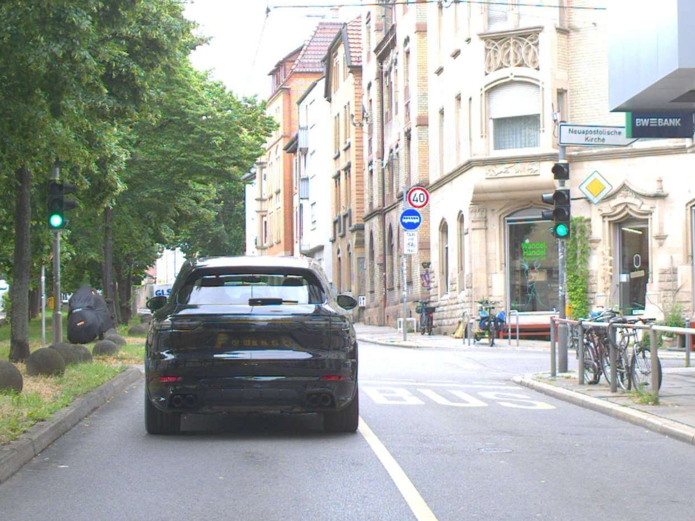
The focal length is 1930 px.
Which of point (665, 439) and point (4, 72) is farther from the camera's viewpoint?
point (4, 72)

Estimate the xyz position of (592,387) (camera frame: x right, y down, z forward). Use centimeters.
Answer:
(331, 171, 2617)

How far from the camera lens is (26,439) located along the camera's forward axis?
15561 mm

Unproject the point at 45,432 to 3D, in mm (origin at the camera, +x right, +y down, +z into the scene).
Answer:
(-2558, 1450, 16355)

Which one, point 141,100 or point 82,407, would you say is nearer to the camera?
point 82,407

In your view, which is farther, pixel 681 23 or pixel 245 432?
pixel 681 23

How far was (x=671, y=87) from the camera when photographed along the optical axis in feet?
81.7

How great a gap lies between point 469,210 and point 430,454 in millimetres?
41298

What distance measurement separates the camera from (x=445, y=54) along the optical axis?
215ft

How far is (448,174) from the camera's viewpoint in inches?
2436

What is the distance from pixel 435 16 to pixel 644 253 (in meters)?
16.1

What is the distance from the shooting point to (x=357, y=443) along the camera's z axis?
55.8 ft

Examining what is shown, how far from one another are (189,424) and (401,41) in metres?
58.0

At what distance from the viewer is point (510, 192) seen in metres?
53.1

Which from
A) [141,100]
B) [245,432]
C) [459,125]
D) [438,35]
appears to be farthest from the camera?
[438,35]

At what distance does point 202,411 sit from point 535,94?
36.7 metres

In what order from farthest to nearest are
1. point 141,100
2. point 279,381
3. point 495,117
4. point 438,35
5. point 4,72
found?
point 438,35, point 495,117, point 141,100, point 4,72, point 279,381

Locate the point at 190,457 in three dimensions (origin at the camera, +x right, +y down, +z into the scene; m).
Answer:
(-1.28, 1.60, 15.74)

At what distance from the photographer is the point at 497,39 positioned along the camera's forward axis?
174ft

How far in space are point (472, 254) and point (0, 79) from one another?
121 feet

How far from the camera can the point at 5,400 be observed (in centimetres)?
1865

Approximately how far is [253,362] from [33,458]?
256 centimetres

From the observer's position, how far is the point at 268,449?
16.4 m
